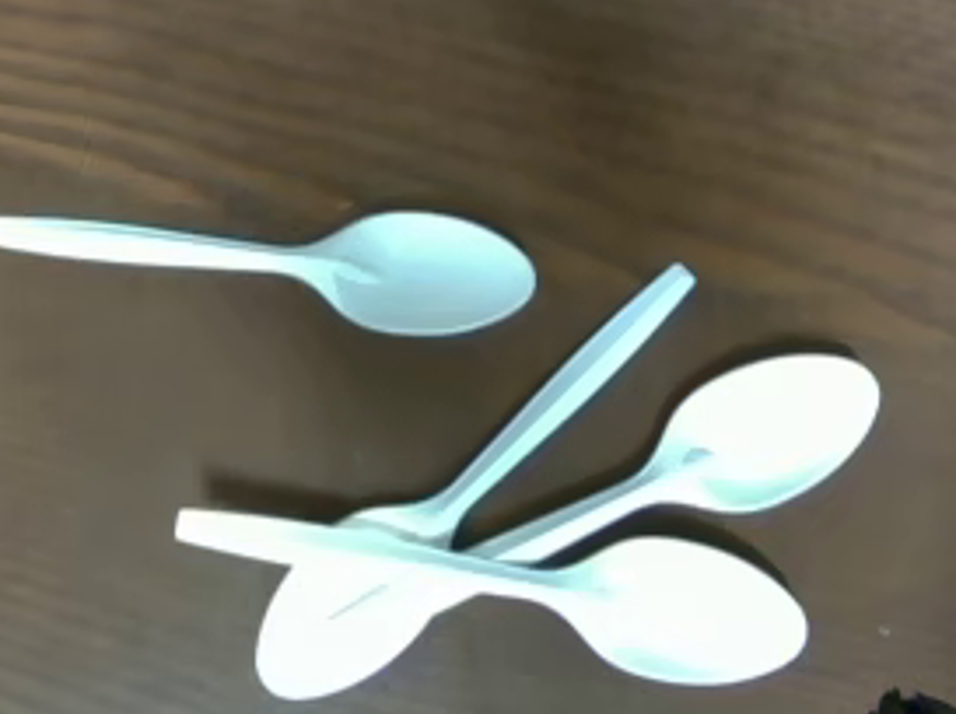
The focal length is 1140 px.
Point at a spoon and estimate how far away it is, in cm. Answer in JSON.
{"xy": [674, 610], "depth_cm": 30.7}
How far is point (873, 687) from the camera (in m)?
0.305
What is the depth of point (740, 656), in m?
0.305
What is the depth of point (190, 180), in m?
0.352
